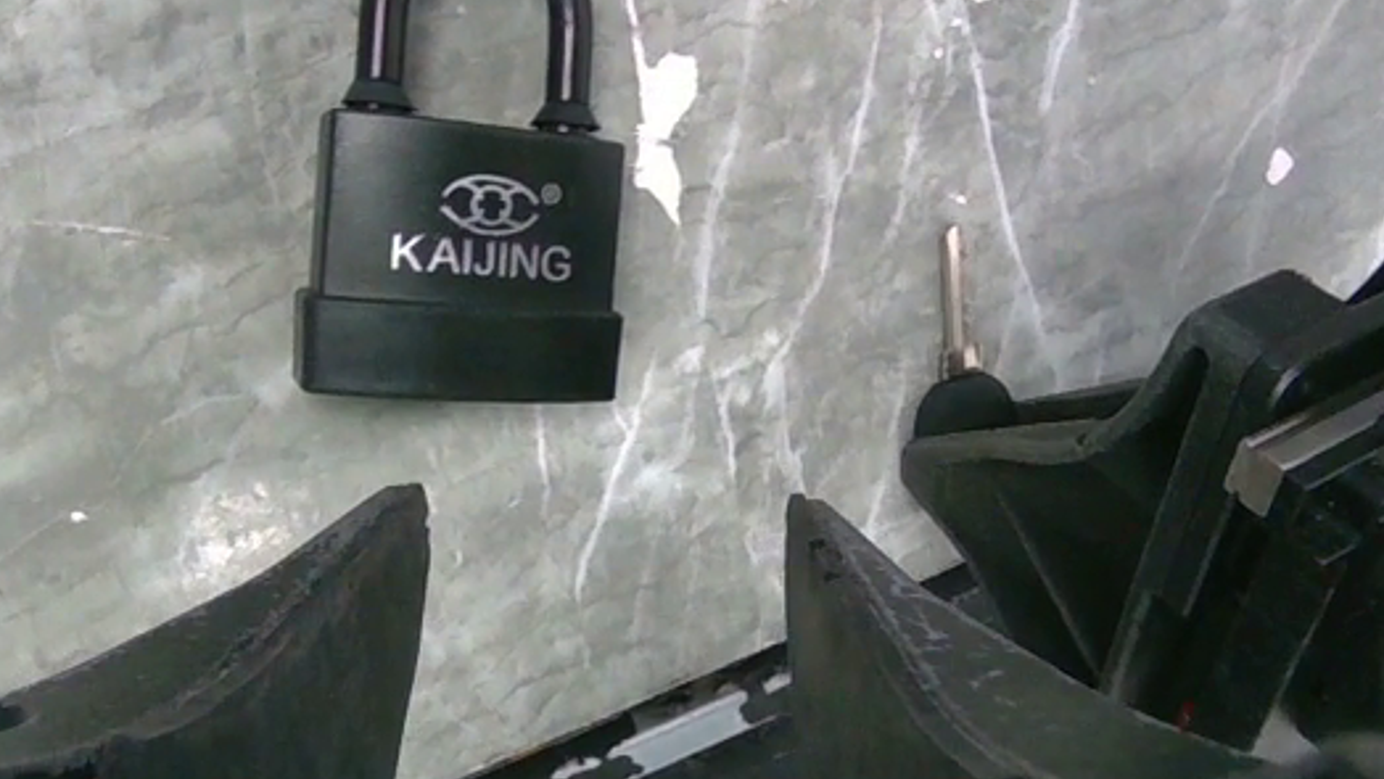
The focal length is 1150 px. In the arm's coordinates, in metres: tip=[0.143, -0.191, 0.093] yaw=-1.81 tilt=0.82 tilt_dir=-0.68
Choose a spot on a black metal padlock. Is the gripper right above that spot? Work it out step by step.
Black metal padlock: pixel (455, 307)
Going straight down, the gripper lands at: (443, 405)
Error right in the image ≈ -0.005 m
Error up in the image ≈ 0.021 m
Image right, in the arm's axes = (cos(yaw), sin(yaw)) = (cos(-1.81), sin(-1.81)) = (-0.237, -0.972)
Image up, in the arm's axes = (-sin(yaw), cos(yaw)) = (0.972, -0.237)
Move = error right · image right + error up · image up = -0.005 · (-0.237, -0.972) + 0.021 · (0.972, -0.237) = (0.022, 0.000) m
New position = tip + move = (0.143, -0.191) + (0.022, 0.000) = (0.165, -0.191) m
Length of the move = √(0.022² + 0.000²) = 0.022 m
Lined up (within 0.02 m)? 0.022 ≥ 0.02, so no
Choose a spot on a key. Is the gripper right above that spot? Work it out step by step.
Key: pixel (970, 402)
Going straight down, the gripper lands at: (443, 405)
Error right in the image ≈ 0.122 m
Error up in the image ≈ -0.006 m
Image right, in the arm's axes = (cos(yaw), sin(yaw)) = (cos(-1.81), sin(-1.81)) = (-0.237, -0.972)
Image up, in the arm's axes = (-sin(yaw), cos(yaw)) = (0.972, -0.237)
Move = error right · image right + error up · image up = 0.122 · (-0.237, -0.972) + (-0.006) · (0.972, -0.237) = (-0.035, -0.117) m
New position = tip + move = (0.143, -0.191) + (-0.035, -0.117) = (0.108, -0.308) m
Length of the move = √((-0.035)² + (-0.117)²) = 0.122 m
Lined up (within 0.02 m)? 0.122 ≥ 0.02, so no
